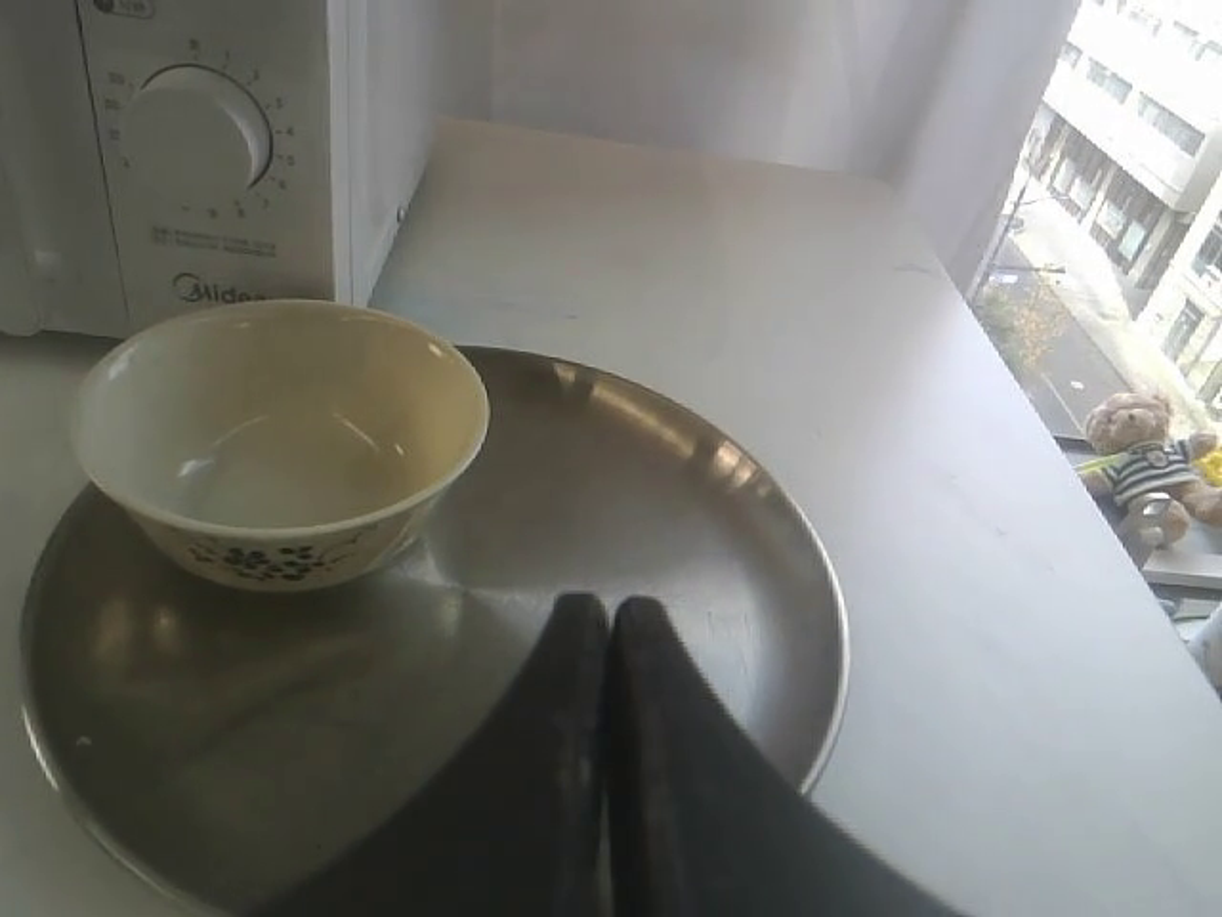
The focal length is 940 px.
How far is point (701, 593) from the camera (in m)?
0.346
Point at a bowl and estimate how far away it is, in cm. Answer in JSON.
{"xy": [279, 440], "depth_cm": 37.4}
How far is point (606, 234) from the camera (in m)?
0.615
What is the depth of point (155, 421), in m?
0.340
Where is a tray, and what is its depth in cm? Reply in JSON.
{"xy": [724, 516], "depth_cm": 37.9}
